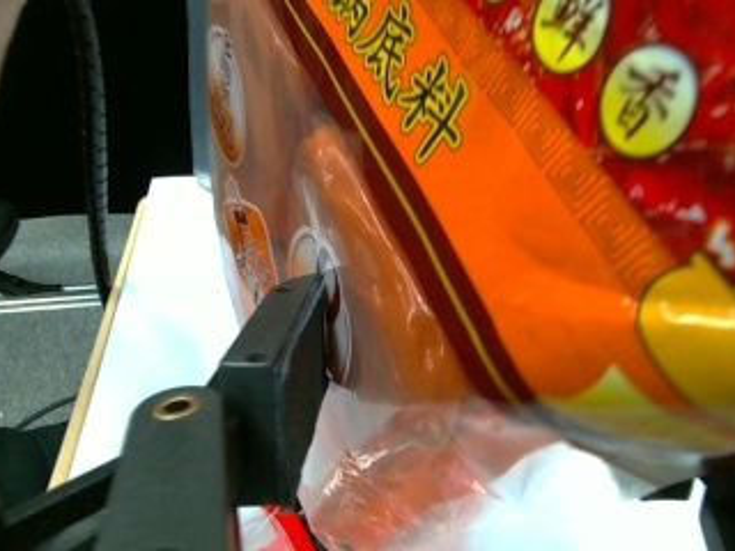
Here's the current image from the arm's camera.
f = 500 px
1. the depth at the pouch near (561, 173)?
I'd say 5.4 cm.
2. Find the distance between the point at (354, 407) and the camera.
About 9.9 cm from the camera.
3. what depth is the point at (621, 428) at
5.5 cm, roughly.
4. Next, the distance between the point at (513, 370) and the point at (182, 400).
4.6 cm or so.
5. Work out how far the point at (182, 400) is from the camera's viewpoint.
About 7.3 cm from the camera.
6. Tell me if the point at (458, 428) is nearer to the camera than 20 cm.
Yep
